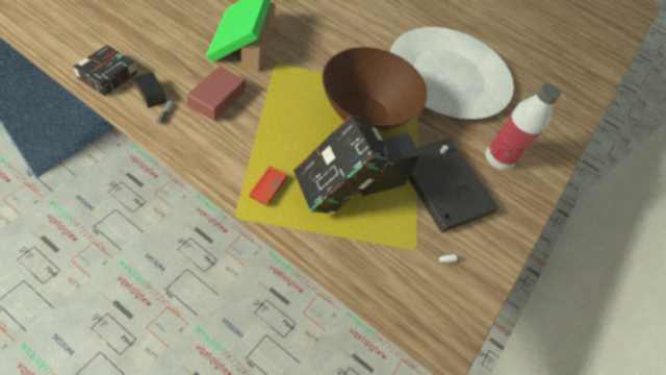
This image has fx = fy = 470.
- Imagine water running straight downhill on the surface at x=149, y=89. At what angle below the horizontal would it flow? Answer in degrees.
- 1 degree.
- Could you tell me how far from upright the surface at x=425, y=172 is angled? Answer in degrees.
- 90 degrees.
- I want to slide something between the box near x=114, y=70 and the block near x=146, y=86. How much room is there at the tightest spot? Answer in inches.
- 0.8 inches.
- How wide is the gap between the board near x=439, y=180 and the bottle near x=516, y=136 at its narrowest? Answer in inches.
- 2.1 inches.
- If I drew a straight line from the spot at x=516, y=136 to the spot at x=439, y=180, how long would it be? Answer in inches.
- 5.5 inches.
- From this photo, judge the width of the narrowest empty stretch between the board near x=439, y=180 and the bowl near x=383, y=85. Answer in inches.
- 1.6 inches.
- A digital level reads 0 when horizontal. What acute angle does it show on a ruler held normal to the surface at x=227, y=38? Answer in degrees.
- 47 degrees.
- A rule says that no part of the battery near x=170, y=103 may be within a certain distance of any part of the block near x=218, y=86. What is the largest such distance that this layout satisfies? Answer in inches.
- 0.9 inches.
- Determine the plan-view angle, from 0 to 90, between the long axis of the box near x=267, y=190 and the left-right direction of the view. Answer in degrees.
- 64 degrees.
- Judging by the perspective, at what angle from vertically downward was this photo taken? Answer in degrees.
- 35 degrees.
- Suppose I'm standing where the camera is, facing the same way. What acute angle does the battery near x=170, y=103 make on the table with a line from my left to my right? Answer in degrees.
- 77 degrees.
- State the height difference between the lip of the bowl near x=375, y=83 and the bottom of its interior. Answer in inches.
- 2.9 inches.
